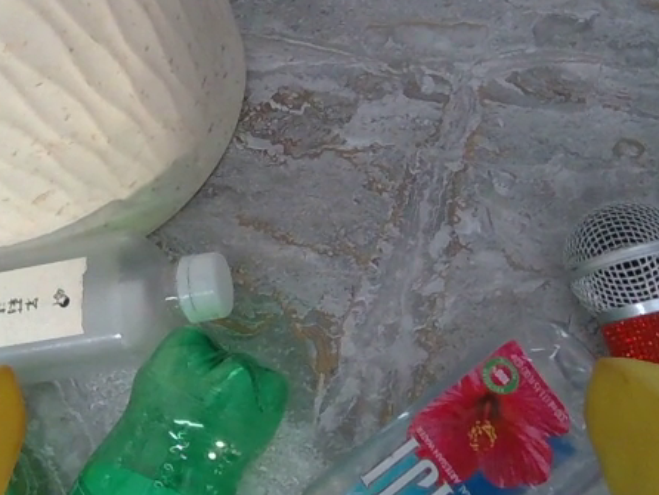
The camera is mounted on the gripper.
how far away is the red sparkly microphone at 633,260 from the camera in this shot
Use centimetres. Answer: The red sparkly microphone at 633,260 sits about 21.5 cm away.
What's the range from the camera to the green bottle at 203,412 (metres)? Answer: Roughly 0.218 m from the viewpoint.
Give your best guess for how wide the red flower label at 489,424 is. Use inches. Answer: My estimate is 1.9 in.
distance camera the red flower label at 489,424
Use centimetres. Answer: I'd estimate 19.8 cm.
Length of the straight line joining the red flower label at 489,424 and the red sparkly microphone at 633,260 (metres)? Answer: My estimate is 0.082 m.
